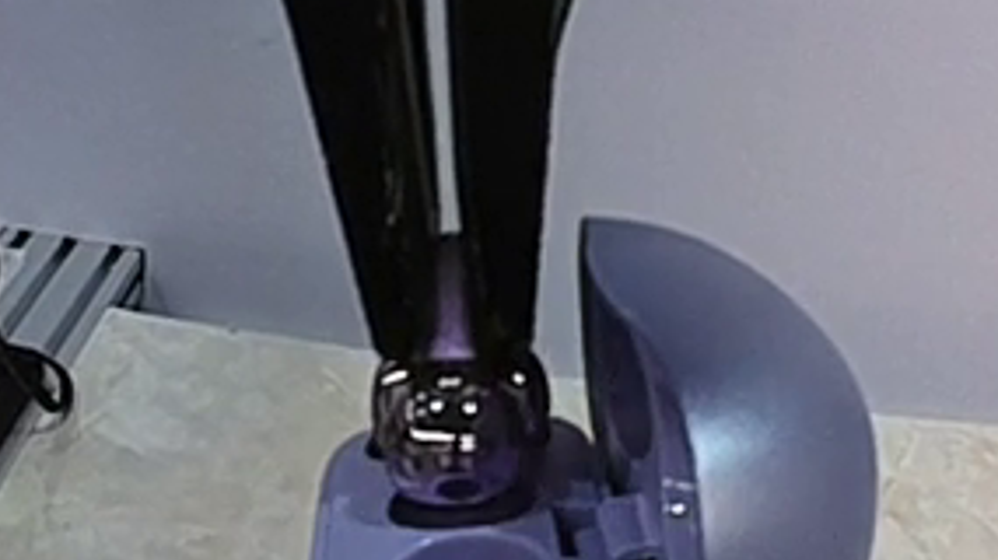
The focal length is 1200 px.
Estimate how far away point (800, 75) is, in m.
0.595
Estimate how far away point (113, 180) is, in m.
0.663
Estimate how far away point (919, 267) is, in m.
0.639
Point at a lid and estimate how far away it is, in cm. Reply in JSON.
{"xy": [730, 414], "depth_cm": 9.1}
